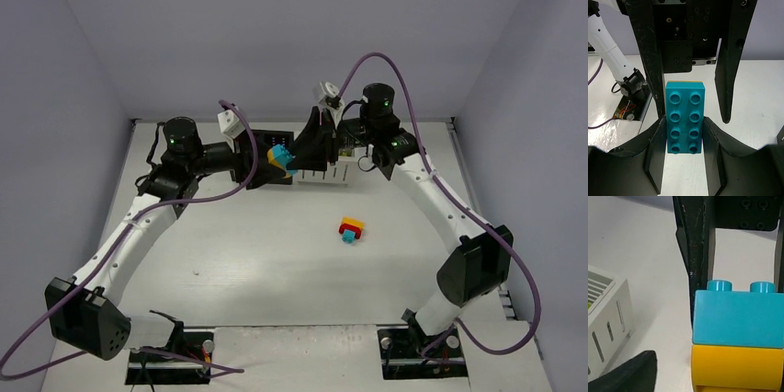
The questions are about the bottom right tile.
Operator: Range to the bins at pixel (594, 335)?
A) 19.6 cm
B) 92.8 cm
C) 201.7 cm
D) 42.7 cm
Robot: D)
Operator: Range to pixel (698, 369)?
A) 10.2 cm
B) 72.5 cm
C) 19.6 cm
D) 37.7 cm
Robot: A)
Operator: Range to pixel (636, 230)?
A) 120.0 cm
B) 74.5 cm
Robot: B)
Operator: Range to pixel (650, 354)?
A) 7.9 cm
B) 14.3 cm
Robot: B)
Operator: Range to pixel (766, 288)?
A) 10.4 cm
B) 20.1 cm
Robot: A)
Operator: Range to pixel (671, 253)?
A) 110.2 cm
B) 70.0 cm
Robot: B)
